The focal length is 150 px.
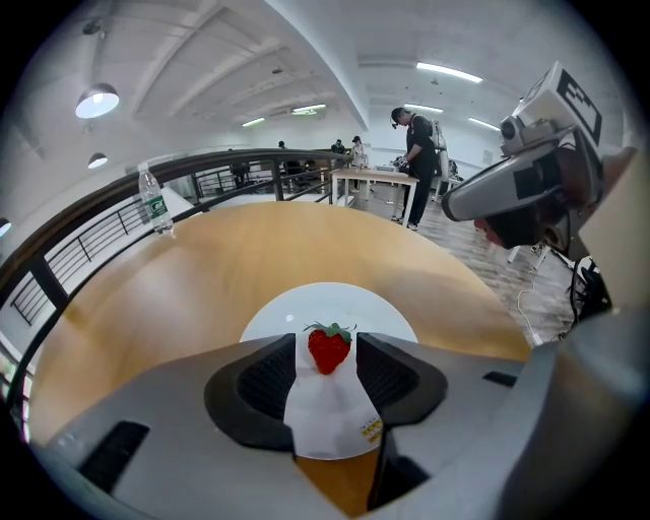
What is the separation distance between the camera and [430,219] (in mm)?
2586

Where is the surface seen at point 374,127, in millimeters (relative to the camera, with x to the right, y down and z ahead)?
(1763, -4755, 4385)

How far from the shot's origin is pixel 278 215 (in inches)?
15.63

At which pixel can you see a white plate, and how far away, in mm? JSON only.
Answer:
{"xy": [334, 302], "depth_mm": 151}

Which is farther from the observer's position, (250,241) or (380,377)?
(250,241)

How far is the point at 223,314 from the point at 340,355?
0.443ft

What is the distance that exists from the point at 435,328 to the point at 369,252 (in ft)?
0.484

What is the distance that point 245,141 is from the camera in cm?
473.4

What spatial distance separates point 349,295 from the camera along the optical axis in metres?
0.158

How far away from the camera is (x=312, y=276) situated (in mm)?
199

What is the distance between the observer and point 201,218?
432mm

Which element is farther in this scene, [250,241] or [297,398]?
[250,241]

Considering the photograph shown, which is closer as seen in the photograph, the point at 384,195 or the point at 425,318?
the point at 425,318

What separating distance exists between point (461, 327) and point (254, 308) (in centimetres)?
22.8

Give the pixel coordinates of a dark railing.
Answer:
[103, 229]

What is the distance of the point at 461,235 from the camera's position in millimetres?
2125

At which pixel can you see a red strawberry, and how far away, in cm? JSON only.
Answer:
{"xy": [330, 347], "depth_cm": 9.4}

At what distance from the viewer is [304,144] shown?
4.801m

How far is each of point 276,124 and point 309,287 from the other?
672.7 centimetres

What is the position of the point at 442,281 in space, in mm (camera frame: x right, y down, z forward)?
(163, 32, 182)

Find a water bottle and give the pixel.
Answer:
(154, 202)
